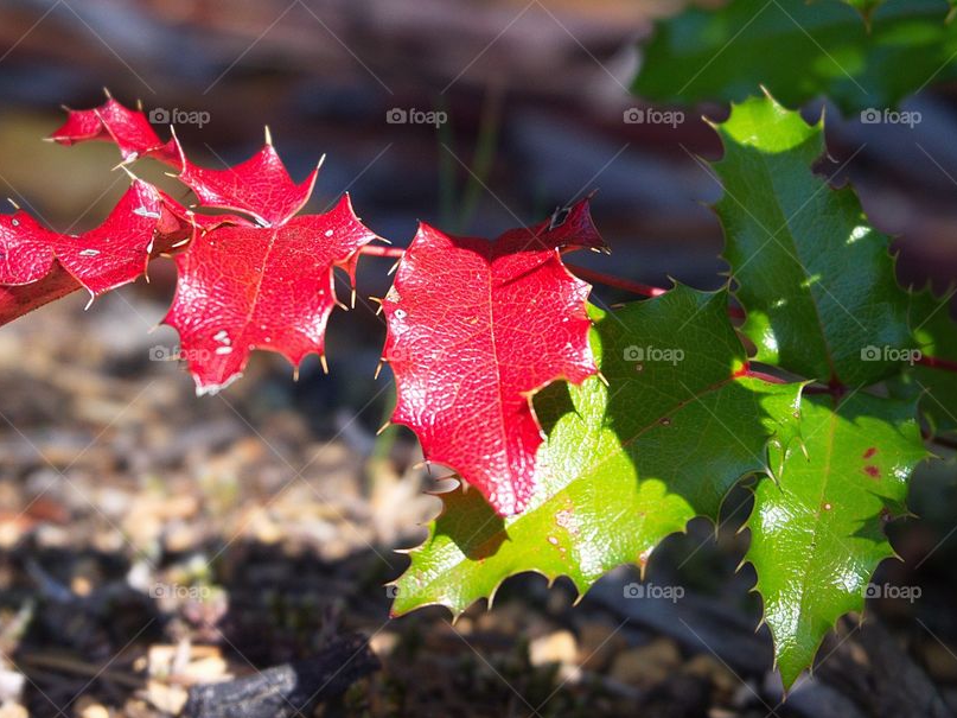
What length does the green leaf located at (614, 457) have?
53 millimetres
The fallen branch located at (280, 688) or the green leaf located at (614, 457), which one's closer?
the green leaf
